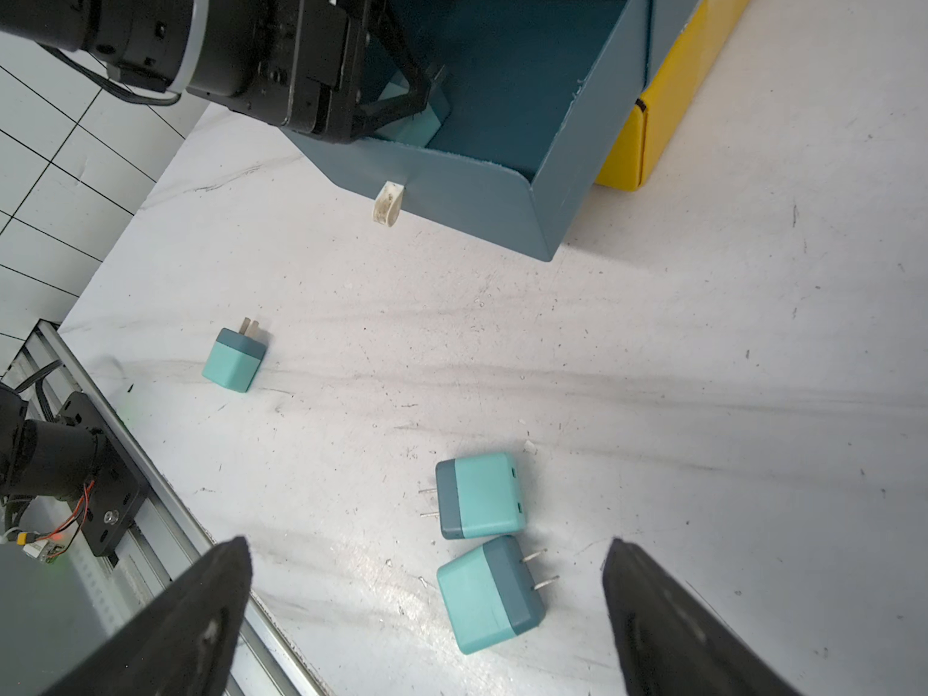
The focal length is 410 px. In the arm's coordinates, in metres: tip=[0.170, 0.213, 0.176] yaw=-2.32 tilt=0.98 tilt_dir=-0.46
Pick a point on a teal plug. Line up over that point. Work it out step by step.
Teal plug: pixel (238, 352)
Where the gripper would land: (544, 557)
Error right in the picture ≈ -0.243 m
Error up in the picture ≈ 0.148 m
Picture right, in the arm's axes = (cos(yaw), sin(yaw)) = (cos(-2.32), sin(-2.32)) = (-0.681, -0.732)
Picture up, in the arm's axes = (-sin(yaw), cos(yaw)) = (0.732, -0.681)
Move = error right · picture right + error up · picture up = -0.243 · (-0.681, -0.732) + 0.148 · (0.732, -0.681) = (0.274, 0.077) m
Target = tip + move = (0.170, 0.213) + (0.274, 0.077) = (0.444, 0.290) m
Length of the move = √(0.274² + 0.077²) = 0.285 m
Lined up before moving (within 0.02 m)? 0.285 ≥ 0.02, so no
